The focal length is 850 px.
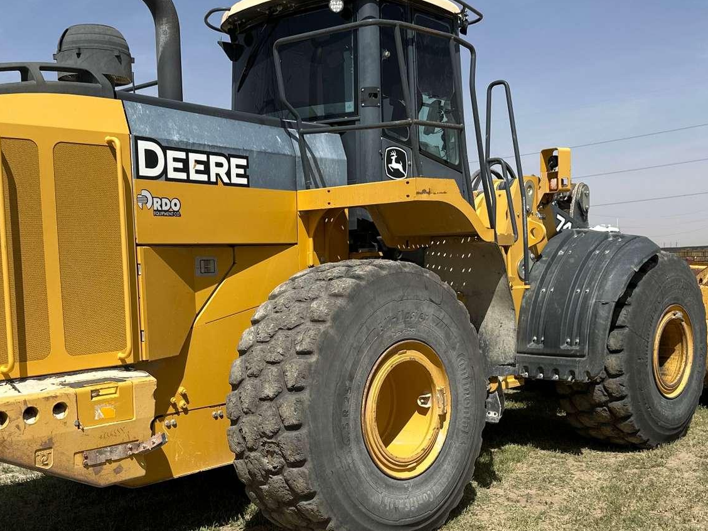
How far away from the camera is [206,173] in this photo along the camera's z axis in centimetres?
444

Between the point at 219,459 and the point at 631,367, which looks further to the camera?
the point at 631,367

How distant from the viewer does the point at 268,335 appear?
4060mm

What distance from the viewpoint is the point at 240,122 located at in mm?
4826

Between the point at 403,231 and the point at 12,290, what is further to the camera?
the point at 403,231

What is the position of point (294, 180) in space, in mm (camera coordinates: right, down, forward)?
(-350, -490, 5011)

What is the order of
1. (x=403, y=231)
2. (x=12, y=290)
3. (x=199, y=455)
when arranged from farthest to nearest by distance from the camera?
(x=403, y=231) > (x=199, y=455) > (x=12, y=290)

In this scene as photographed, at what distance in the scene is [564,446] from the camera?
21.8 ft

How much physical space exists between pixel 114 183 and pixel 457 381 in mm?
2144

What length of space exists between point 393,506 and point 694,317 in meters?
3.91

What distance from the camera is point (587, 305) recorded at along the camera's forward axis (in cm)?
612

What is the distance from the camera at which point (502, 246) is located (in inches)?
236

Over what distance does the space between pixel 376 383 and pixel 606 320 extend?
243cm

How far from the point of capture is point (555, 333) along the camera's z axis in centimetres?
614

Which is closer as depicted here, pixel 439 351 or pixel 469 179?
pixel 439 351

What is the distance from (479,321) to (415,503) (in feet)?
6.98

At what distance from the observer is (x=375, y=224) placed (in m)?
5.59

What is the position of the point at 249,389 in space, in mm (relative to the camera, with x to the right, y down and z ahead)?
(-492, 583, 3962)

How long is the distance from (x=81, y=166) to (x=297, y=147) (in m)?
1.49

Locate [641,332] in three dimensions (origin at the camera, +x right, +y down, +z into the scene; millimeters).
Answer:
(2134, 506, 6364)

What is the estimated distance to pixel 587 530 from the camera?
4.60m

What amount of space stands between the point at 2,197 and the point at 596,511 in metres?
3.65

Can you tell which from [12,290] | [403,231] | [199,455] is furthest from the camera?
[403,231]
